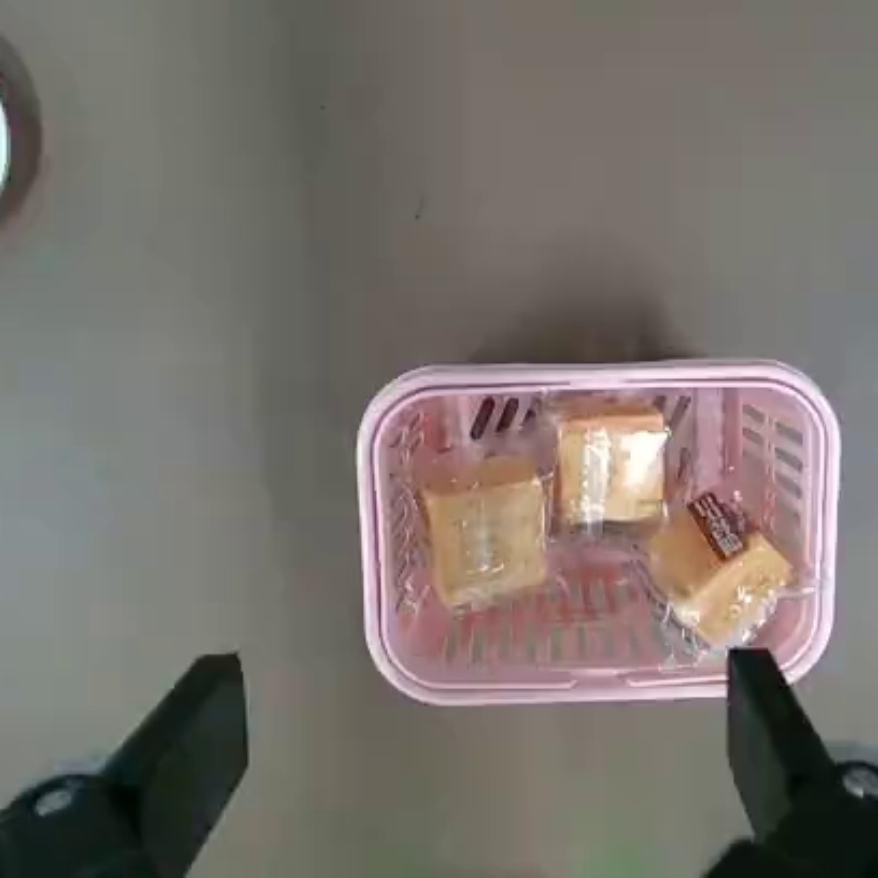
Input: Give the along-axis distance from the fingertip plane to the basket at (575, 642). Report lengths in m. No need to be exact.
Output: 0.36 metres
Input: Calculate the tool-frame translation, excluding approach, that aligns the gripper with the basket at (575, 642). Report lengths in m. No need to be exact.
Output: Right 0.03 metres, down 0.17 metres
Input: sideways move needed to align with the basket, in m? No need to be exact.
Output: Right 0.03 metres
